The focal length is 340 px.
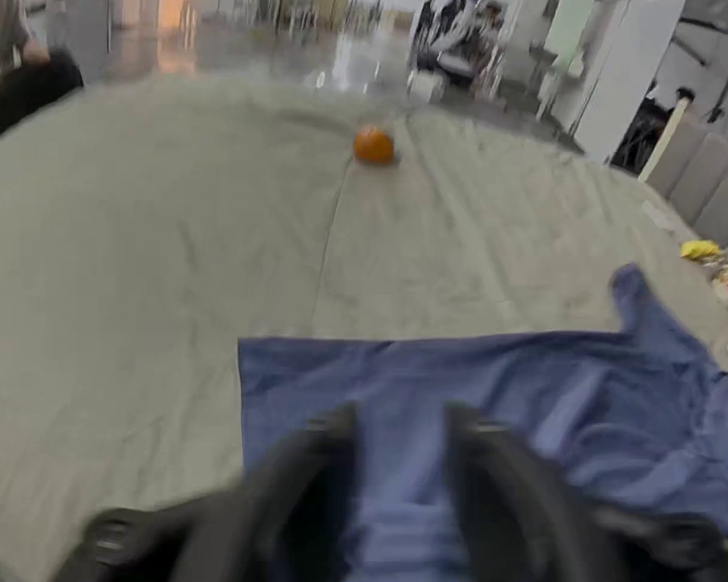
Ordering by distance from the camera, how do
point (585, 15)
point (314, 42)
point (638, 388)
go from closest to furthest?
point (638, 388)
point (585, 15)
point (314, 42)

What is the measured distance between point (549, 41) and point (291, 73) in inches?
121.96

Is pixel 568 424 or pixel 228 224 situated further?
pixel 228 224

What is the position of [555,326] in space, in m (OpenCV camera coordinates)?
(0.221, 0.046, 0.353)

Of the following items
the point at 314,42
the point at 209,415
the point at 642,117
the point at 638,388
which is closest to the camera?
the point at 209,415

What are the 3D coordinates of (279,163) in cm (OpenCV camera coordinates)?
(-13.2, -18.9, 48.2)

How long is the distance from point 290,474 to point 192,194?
41.5 cm

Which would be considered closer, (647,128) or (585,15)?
(585,15)

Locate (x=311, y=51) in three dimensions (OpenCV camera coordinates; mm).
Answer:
(-744, -2995, 3552)

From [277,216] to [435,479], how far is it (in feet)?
1.062

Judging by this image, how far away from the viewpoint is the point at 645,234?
1.985 ft

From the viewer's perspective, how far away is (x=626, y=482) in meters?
0.220

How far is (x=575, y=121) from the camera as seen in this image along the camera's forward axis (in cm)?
278.3

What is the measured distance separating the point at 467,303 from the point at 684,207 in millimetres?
1043

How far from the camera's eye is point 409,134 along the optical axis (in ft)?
2.193

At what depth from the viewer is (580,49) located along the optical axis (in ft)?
8.212

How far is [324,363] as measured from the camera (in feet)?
0.896

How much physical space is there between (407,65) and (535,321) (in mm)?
4613

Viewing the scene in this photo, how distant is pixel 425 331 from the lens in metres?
0.317

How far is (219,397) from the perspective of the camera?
237mm

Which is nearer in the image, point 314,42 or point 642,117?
point 642,117

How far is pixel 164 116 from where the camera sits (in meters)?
0.550

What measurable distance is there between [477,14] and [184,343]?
14.001 ft
